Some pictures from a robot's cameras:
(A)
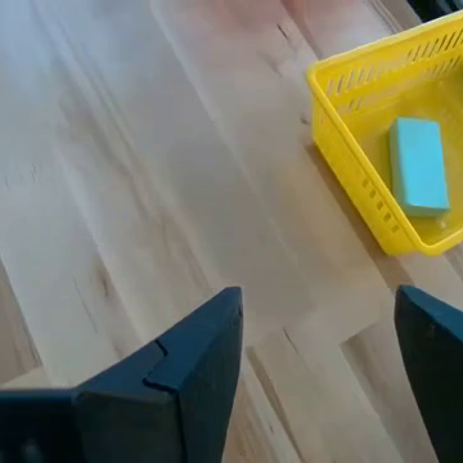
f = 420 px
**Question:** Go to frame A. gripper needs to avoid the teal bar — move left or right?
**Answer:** left

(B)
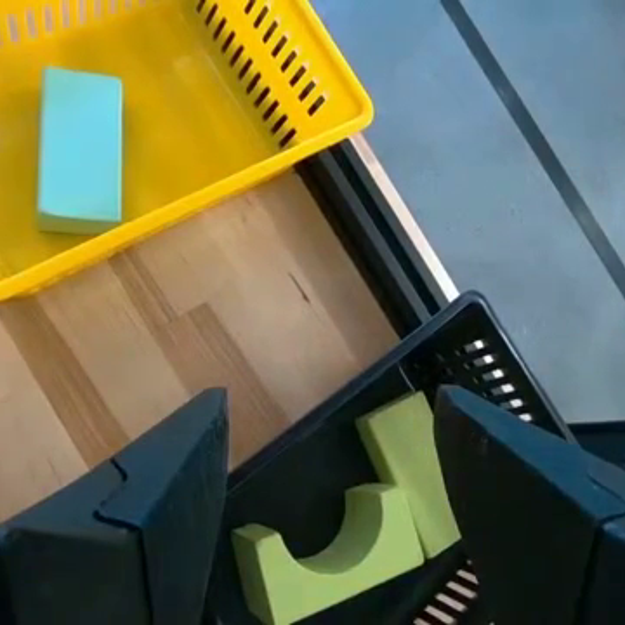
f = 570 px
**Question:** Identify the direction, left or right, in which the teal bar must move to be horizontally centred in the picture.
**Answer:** right

